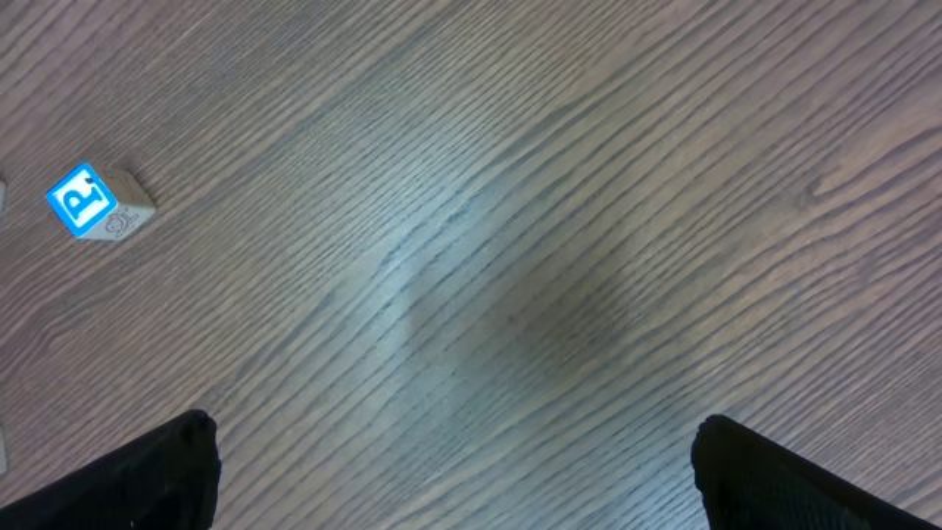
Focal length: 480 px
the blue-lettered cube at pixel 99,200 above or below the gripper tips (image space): above
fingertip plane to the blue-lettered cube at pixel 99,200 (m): 0.17
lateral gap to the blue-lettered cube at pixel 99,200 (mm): left by 194
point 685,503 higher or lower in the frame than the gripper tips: lower
